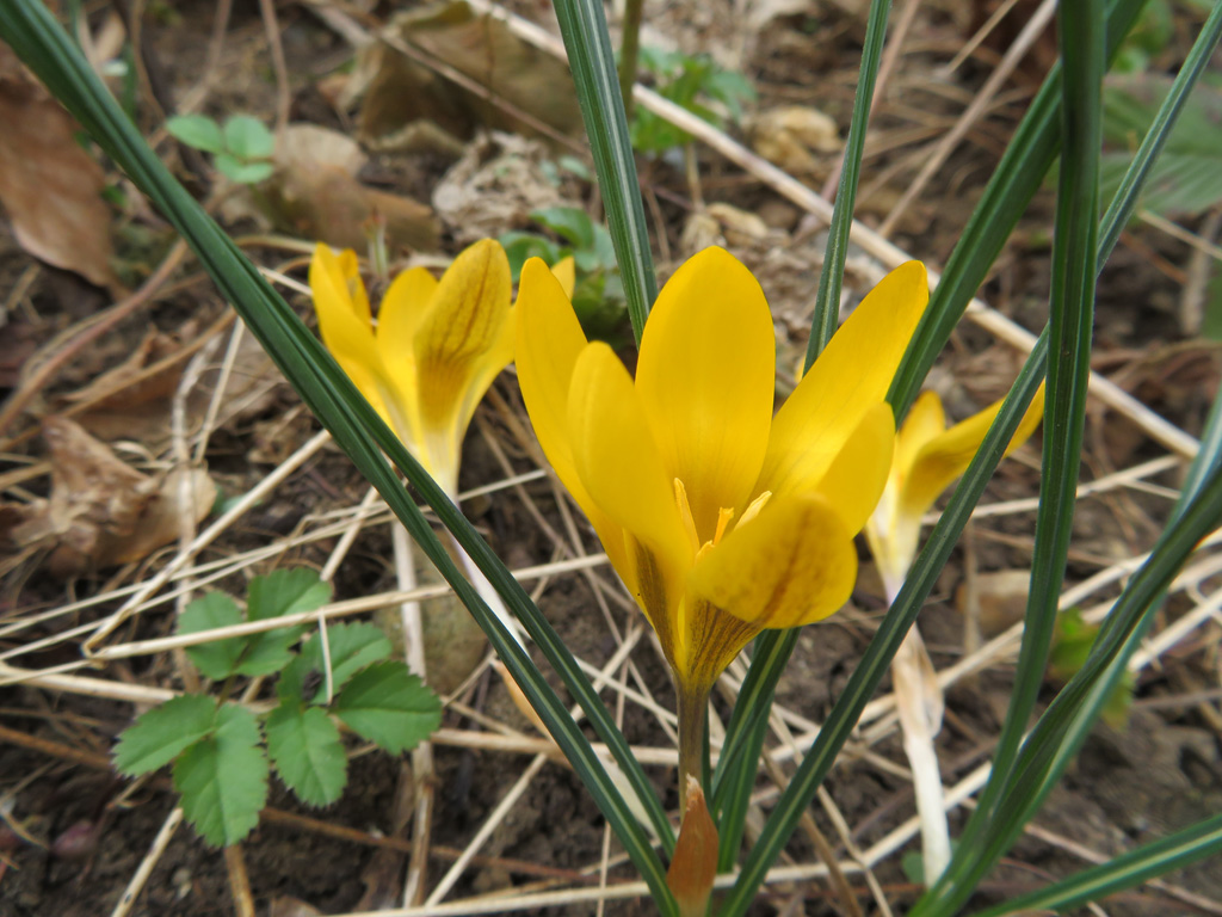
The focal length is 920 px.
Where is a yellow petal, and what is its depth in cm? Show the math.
Position in the image: (553, 386)
Edges: (525, 263), (628, 589)
Apparent size = √((628 − 525)² + (589 − 263)²) = 342 px
Actual size ≈ 3.7 cm
Distance = focal length × actual size / apparent size = 920 × 3.7 / 342 = 10.0 cm
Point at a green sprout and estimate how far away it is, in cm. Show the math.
Position in the image: (296, 718)
Edges: (119, 771), (389, 652)
Apparent size = √((389 − 119)² + (771 − 652)²) = 295 px
Actual size ≈ 4.6 cm
Distance = focal length × actual size / apparent size = 920 × 4.6 / 295 = 14.3 cm
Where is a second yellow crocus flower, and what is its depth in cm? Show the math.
Position in the image: (421, 345)
Edges: (353, 252), (456, 492)
Apparent size = √((456 − 353)² + (492 − 252)²) = 261 px
Actual size ≈ 4.4 cm
Distance = focal length × actual size / apparent size = 920 × 4.4 / 261 = 15.5 cm
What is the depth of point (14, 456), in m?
0.193
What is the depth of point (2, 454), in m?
0.195
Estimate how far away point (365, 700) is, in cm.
14.7
